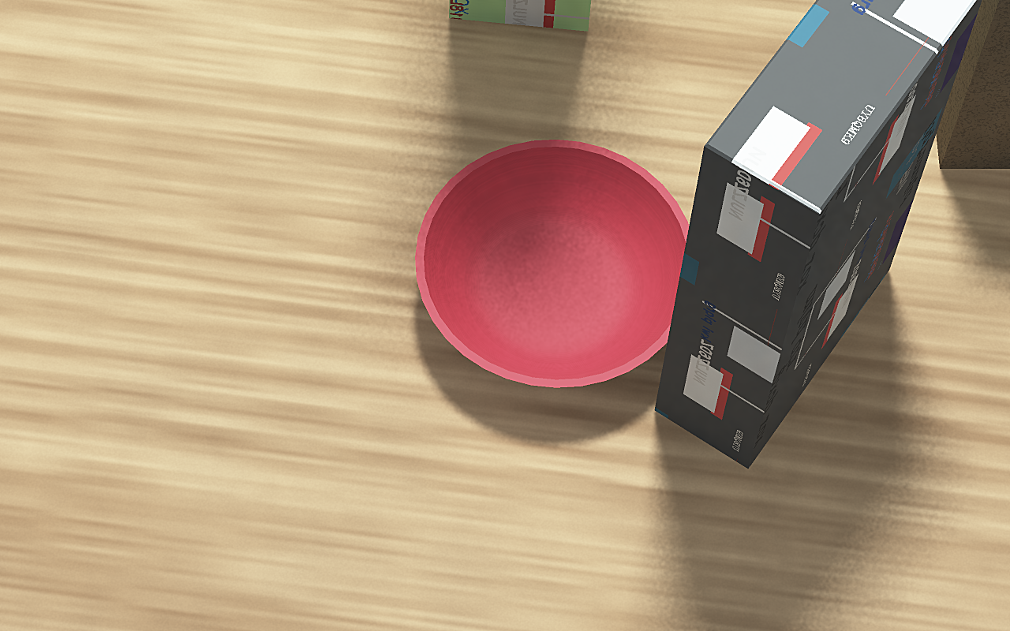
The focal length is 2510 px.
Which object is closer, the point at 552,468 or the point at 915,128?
the point at 915,128

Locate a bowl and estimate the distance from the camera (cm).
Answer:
(552, 263), 89.2 cm

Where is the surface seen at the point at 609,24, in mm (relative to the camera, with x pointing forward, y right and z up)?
(944, 39, 110)

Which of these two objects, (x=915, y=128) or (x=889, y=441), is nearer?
(x=915, y=128)

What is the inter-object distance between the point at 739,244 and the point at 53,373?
10.35 inches

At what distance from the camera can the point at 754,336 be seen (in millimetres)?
783

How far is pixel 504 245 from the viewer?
89.5cm

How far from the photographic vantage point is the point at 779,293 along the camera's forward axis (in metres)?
0.752

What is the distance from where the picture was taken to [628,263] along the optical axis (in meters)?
0.892

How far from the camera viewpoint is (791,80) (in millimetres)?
723

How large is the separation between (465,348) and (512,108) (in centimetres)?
11.5

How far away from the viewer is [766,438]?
0.860 meters

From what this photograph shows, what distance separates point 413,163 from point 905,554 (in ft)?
0.743

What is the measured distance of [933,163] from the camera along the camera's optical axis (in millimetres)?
920

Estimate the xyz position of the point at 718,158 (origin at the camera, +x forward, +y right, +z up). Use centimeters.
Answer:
(71.3, 6.1, 4.5)

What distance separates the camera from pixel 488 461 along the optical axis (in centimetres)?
86.1

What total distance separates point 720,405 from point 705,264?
83 mm

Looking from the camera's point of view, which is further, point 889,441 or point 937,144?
point 937,144
